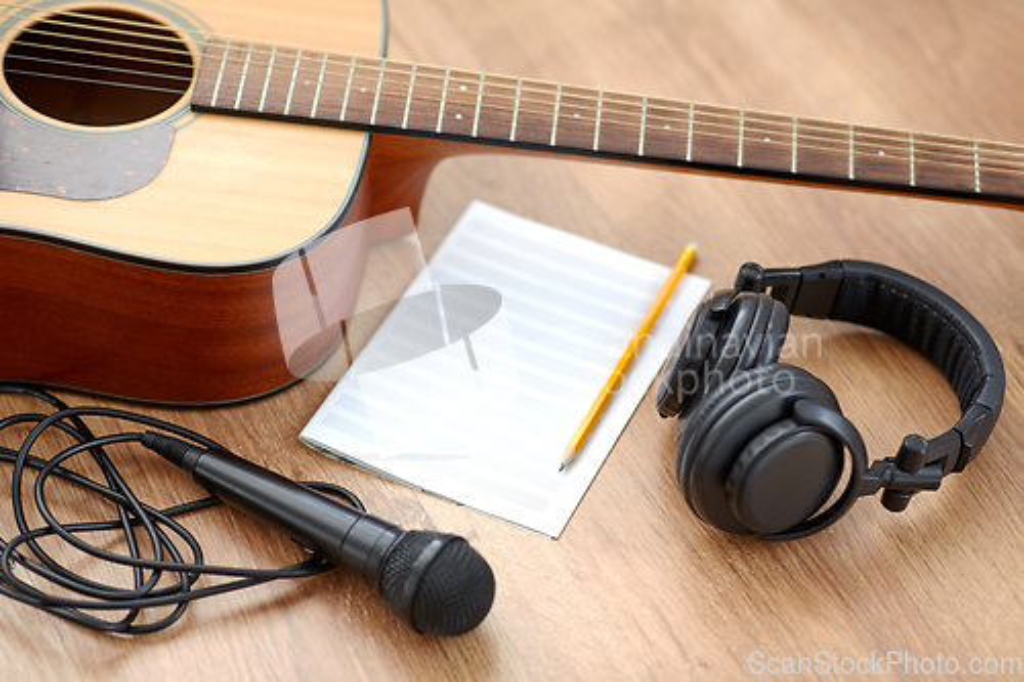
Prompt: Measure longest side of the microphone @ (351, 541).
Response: roughly 21.8 centimeters

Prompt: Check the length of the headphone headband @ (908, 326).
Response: roughly 18.5 centimeters

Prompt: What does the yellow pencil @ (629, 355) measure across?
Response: roughly 0.6 centimeters

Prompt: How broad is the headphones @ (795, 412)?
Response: roughly 18.4 centimeters

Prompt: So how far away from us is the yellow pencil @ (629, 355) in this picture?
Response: roughly 93.7 centimeters

